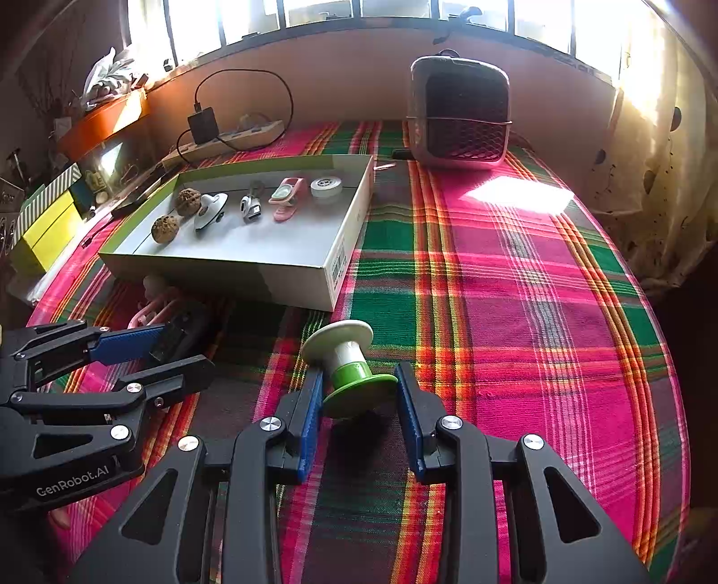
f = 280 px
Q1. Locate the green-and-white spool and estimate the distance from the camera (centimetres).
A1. (347,364), 10.8 cm

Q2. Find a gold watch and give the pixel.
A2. I can't spot any gold watch.

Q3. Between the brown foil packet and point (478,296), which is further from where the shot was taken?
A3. I can't see the brown foil packet here.

